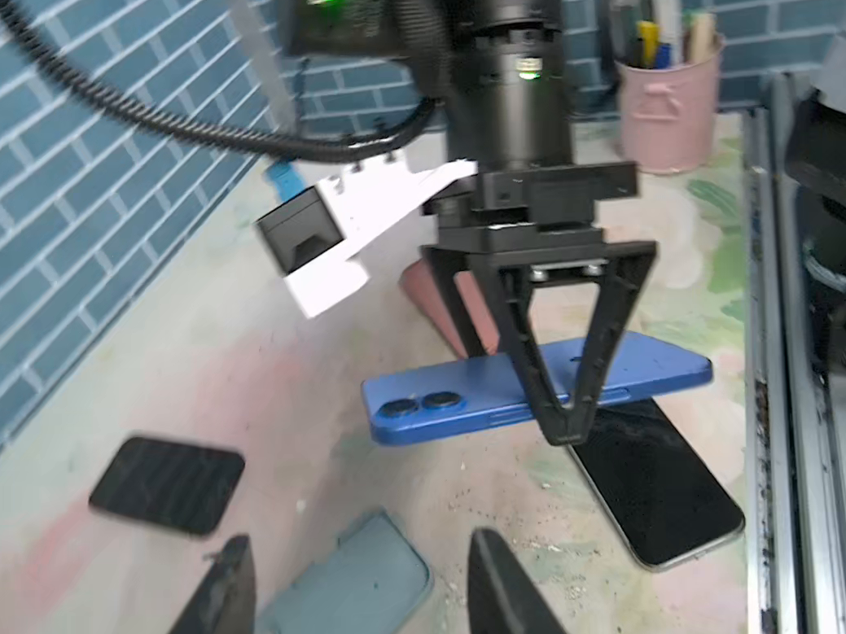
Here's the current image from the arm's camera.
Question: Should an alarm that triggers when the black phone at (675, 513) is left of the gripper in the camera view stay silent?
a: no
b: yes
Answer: b: yes

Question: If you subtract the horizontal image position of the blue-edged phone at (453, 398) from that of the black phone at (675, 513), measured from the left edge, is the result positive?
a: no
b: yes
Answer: b: yes

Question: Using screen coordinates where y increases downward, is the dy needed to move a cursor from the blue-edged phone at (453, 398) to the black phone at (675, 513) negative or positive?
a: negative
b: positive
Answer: b: positive

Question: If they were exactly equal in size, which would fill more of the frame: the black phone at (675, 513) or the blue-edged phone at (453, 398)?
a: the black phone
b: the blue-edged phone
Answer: b: the blue-edged phone

